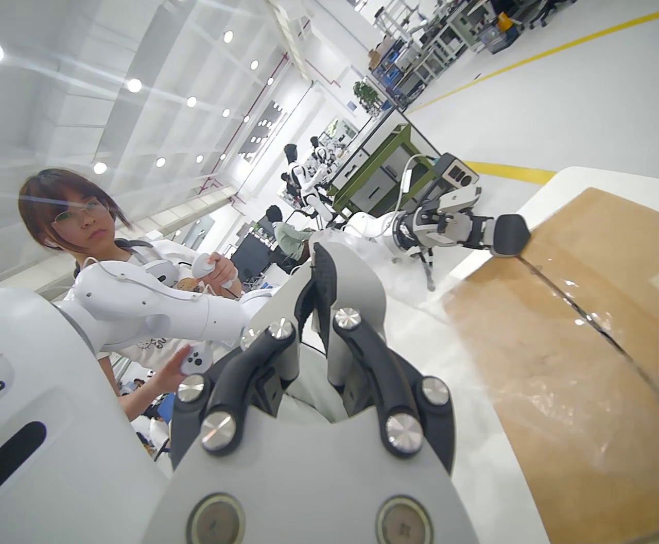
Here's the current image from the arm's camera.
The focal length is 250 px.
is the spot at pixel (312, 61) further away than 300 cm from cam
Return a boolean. True
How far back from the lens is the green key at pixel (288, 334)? Green key not visible.
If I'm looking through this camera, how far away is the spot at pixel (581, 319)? 21.4 cm.
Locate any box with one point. (566, 309)
